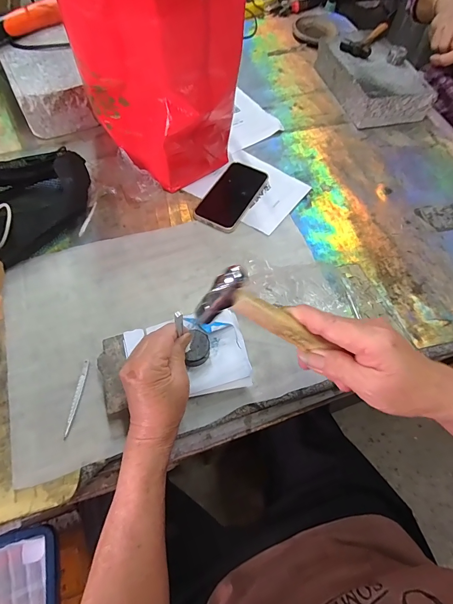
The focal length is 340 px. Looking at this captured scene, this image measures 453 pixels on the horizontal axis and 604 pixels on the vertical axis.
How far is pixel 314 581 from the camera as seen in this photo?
0.31m

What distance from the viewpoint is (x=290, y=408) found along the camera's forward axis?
0.42 meters

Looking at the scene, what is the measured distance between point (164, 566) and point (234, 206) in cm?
46.7

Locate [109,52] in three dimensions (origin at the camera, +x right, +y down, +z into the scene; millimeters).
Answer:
(-137, -293, 403)

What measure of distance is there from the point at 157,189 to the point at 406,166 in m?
0.47

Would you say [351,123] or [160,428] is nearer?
[160,428]

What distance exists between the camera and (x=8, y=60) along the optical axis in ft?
1.89

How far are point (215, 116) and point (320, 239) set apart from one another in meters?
0.25

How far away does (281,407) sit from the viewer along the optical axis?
0.42 m

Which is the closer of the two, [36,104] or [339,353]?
[339,353]

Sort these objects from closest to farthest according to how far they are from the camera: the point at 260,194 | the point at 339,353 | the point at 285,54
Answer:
the point at 339,353 < the point at 260,194 < the point at 285,54

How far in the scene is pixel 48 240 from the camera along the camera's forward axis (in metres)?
0.52

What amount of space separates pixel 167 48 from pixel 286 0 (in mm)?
746

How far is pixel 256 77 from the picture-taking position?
2.406 ft

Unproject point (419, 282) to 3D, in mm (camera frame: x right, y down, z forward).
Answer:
(288, -30, 513)

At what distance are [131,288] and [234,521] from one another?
64.0 cm

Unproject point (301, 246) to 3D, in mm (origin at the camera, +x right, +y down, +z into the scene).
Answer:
(117, -86, 535)

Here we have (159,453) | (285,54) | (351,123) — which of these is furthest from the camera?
(285,54)

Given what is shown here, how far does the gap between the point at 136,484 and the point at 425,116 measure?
83.9 centimetres

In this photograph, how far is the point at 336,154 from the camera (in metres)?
0.64

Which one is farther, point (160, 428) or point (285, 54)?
point (285, 54)

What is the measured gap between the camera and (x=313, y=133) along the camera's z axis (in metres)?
0.66

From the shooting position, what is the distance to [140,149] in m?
0.55
